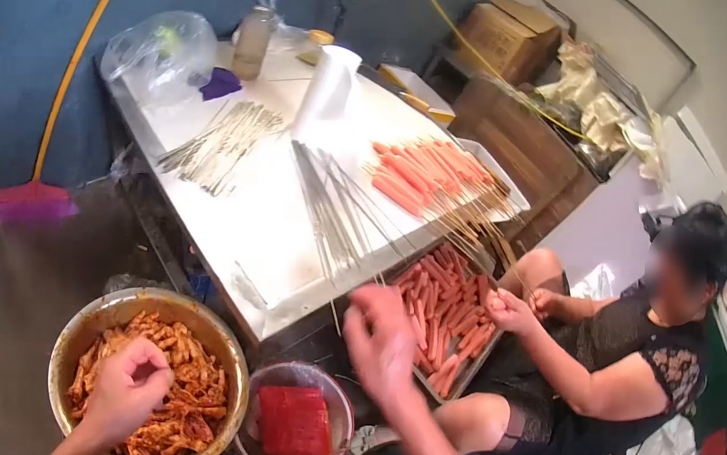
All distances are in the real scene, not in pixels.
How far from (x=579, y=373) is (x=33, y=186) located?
1.45 metres

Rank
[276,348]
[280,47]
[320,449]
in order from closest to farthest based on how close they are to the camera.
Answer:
[320,449] < [276,348] < [280,47]

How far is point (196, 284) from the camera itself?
0.75 meters

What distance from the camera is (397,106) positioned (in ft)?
3.21

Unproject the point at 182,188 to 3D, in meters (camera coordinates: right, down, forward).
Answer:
(-0.271, -0.067, 0.491)

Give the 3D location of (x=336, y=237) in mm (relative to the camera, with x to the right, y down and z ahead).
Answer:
(-43, 16, 568)

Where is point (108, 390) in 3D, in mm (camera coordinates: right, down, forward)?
(-232, 144, 239)

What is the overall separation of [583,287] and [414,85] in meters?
1.09

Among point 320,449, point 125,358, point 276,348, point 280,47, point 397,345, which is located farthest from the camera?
point 280,47

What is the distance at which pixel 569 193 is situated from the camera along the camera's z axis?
1.30 m

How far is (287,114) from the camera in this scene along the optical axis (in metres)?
0.73

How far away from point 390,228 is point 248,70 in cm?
50.7

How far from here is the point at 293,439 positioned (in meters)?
0.56

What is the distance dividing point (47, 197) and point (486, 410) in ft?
4.05

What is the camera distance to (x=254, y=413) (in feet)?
1.95

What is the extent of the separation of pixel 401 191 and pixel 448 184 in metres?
0.14

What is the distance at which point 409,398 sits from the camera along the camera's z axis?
354 mm

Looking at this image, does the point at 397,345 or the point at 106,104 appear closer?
the point at 397,345

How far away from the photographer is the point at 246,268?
1.494 ft

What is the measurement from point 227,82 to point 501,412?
33.51 inches

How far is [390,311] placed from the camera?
38.8cm

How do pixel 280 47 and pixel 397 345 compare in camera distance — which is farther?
pixel 280 47

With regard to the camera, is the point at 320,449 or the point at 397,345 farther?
the point at 320,449
